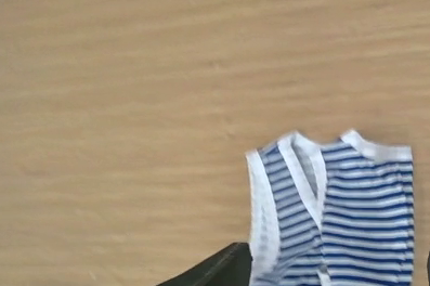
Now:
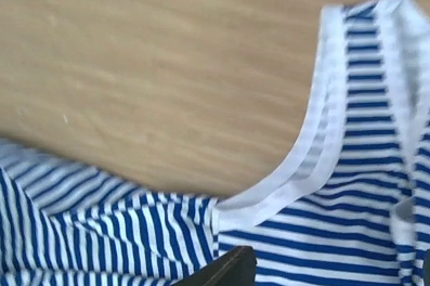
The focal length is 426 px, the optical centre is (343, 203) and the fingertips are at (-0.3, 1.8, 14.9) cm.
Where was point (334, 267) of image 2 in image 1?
out of view
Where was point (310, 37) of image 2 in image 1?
[244, 174]
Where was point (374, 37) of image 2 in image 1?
[283, 162]
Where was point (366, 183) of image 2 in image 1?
[300, 258]
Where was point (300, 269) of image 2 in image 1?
out of view
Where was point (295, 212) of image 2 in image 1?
out of view
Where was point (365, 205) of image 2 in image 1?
[302, 273]
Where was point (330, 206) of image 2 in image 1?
[279, 280]
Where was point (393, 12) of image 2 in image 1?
[291, 144]
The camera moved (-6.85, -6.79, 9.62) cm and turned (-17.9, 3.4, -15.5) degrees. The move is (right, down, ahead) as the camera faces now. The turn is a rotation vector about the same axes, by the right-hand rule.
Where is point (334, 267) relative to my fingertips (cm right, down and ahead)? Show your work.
Match in image 1: out of view, so can't triangulate
Depth ≈ 25.9 cm
Right of the camera = (x − centre x) × depth ÷ focal length = (334 − 343) × 25.9 ÷ 426 = -0.5 cm
Down from the camera = (y − centre y) × depth ÷ focal length = (267 − 203) × 25.9 ÷ 426 = 3.9 cm
From the fingertips = (right, down, depth) − fingertips = (-0.5, 3.9, 25.9) − (-0.3, 1.8, 14.9) = (-0.2, 2.1, 11.0) cm
Is that point where the fingertips would close? no
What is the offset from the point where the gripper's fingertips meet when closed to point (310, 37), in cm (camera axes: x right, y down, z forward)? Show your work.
Match in image 1: (244, 174)
Lens distortion: small
With the camera's turn undone = (244, 174) rotated by (17.9, -3.4, 15.5) degrees = (239, 0)
Parallax in x = 239 − 310 = -71 px
Pixels from centre = 239 − 343 = -104 px
Depth = (focal length × move right − pixels from centre × move ahead) ÷ parallax = (426 × (-6.85) − (-104) × 9.62) ÷ (-71) = (-2918.1 − (-1000.48)) ÷ (-71) = -1917.62 ÷ (-71) = 27.0 cm
Right of the camera = (x − centre x) × depth ÷ focal length = (310 − 343) × 27.0 ÷ 426 = -2.1 cm
Down from the camera = (y − centre y) × depth ÷ focal length = (37 − 203) × 27.0 ÷ 426 = -10.5 cm
From the fingertips = (right, down, depth) − fingertips = (-2.1, -10.5, 27.0) − (-0.3, 1.8, 14.9) = (-1.8, -12.3, 12.1) cm
Is that point where the fingertips would close? no
